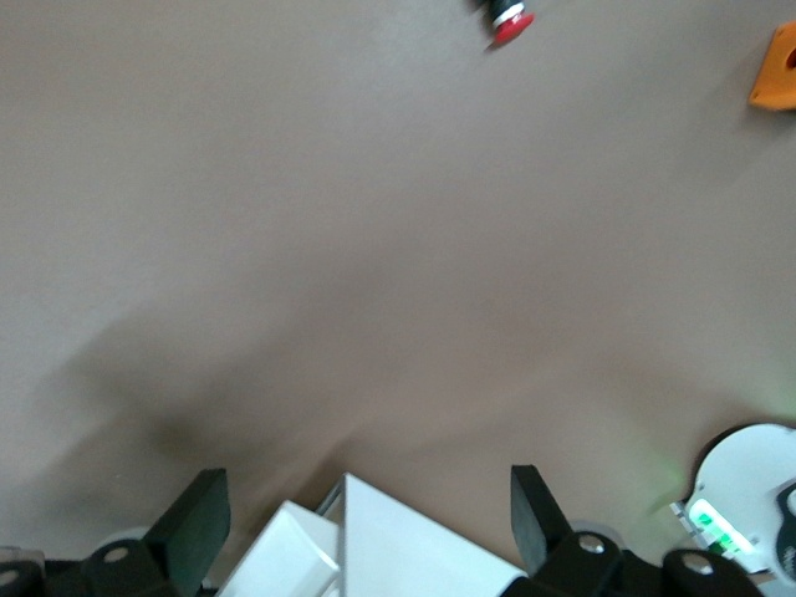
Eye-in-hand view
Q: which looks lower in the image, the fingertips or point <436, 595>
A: point <436, 595>
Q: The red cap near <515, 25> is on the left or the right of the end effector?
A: right
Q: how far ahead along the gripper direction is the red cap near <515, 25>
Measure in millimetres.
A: 290
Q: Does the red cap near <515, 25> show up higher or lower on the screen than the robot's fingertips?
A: higher
